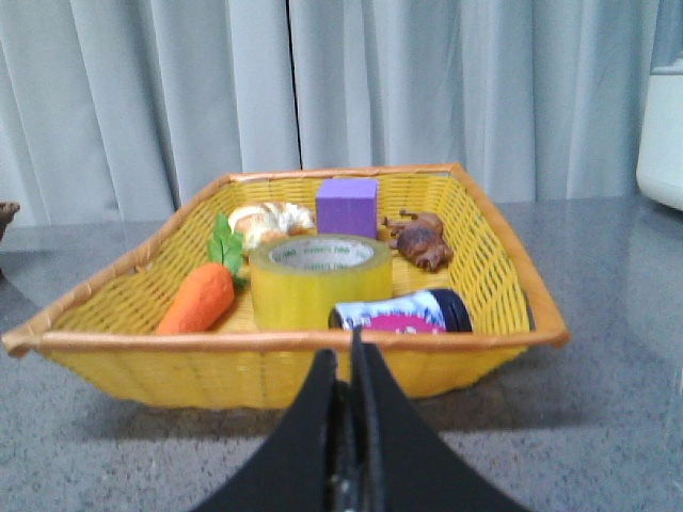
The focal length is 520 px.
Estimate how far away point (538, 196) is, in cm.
76.5
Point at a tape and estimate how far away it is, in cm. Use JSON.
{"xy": [304, 274], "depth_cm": 35.6}
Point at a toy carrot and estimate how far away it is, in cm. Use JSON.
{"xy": [205, 296], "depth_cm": 39.6}
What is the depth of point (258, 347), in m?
0.260
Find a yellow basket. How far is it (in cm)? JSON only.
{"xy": [105, 320], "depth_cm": 34.1}
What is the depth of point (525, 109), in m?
0.718
